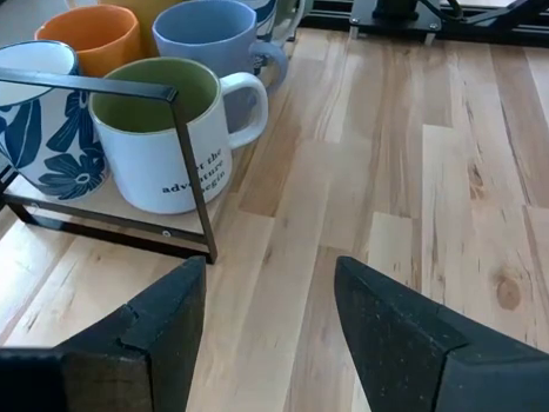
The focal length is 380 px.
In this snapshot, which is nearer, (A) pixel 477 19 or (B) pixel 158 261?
(B) pixel 158 261

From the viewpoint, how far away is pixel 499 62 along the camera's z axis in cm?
53.3

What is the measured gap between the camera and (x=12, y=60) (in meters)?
0.263

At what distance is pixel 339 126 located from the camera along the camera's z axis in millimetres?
450

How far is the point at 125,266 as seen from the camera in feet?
1.071

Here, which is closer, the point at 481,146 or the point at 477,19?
the point at 481,146

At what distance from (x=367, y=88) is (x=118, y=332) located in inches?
19.22

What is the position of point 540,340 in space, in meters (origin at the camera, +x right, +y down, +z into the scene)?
(0.194, 0.099, 0.294)

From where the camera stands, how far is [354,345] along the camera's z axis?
95 millimetres

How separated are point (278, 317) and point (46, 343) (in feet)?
0.599

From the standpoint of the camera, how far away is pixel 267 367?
27.6 cm

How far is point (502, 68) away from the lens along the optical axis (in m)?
0.524

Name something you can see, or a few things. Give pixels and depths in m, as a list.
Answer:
- olive-lined mug (163, 140): 0.238 m

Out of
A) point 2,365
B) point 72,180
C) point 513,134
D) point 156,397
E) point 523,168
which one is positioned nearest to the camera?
point 2,365

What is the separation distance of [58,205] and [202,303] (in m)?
0.272

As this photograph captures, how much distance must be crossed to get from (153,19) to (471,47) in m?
0.446

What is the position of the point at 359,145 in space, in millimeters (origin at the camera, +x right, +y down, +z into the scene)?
(92, -67, 429)

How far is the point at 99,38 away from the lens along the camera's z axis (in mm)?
343
